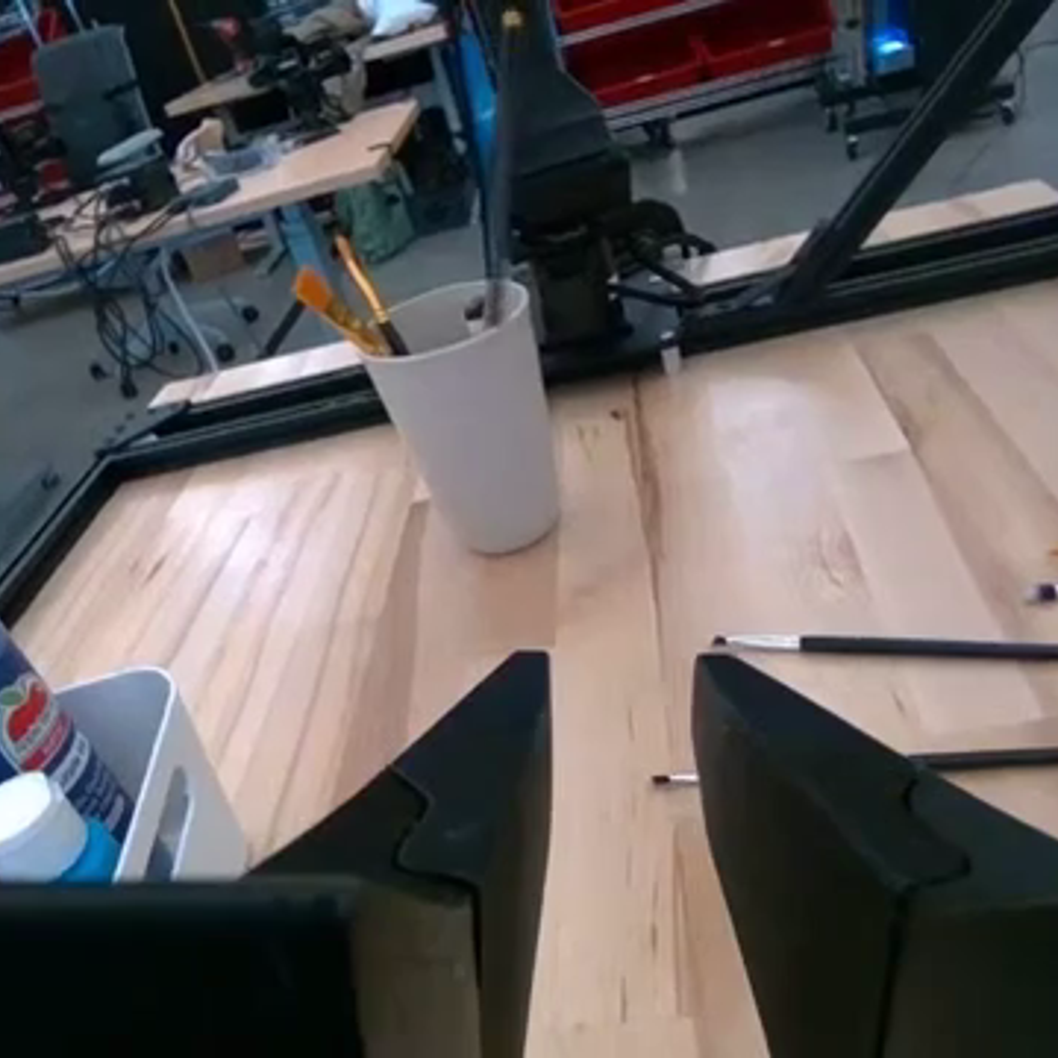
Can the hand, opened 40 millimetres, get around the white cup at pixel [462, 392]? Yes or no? no
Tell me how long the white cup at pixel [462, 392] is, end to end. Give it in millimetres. Probably 136 millimetres.
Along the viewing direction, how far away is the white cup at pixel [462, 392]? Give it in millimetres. Estimated at 432 millimetres.
